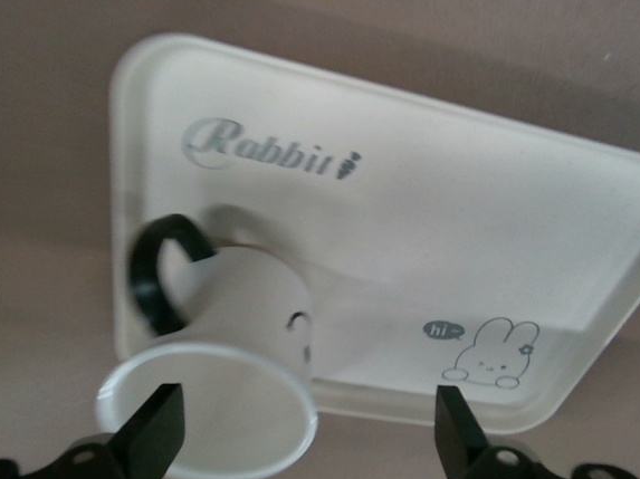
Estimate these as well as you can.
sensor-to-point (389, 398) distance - 12.3 in
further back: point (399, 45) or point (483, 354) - point (483, 354)
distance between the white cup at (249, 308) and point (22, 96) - 5.8 in
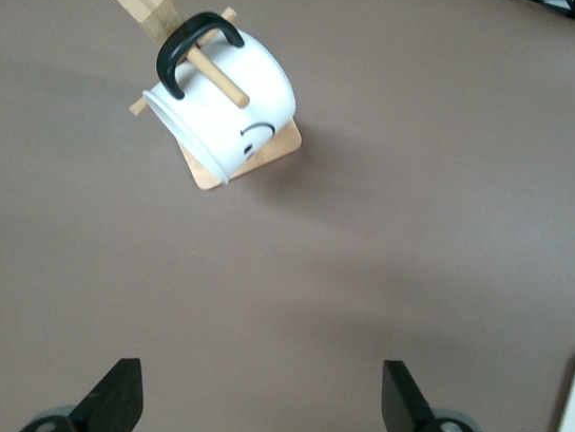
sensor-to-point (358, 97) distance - 22.9 in
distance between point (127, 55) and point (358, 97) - 13.2 in
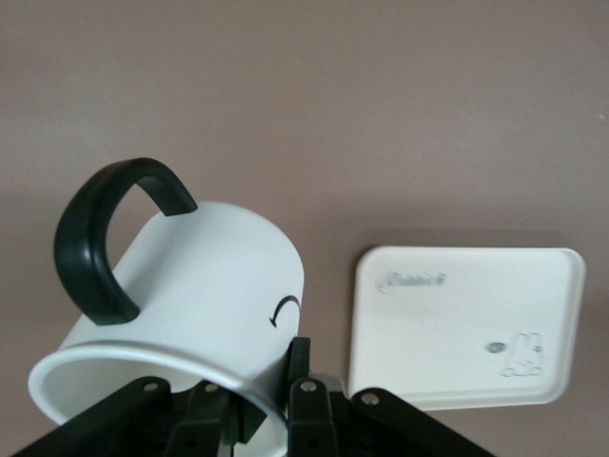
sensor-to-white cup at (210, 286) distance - 5.0 in
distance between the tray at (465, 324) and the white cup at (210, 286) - 17.4 in
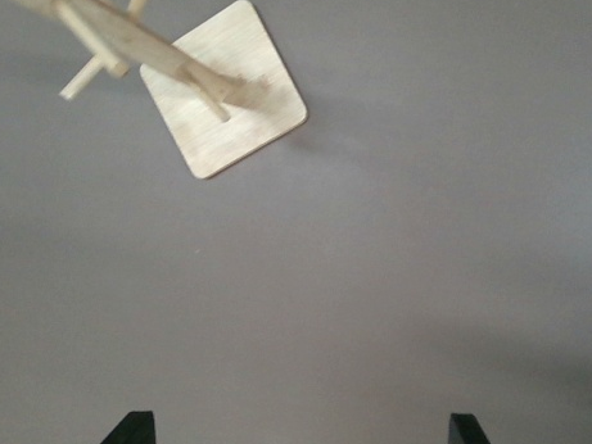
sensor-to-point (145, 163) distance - 25.7 in
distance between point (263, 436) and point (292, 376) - 3.6 in
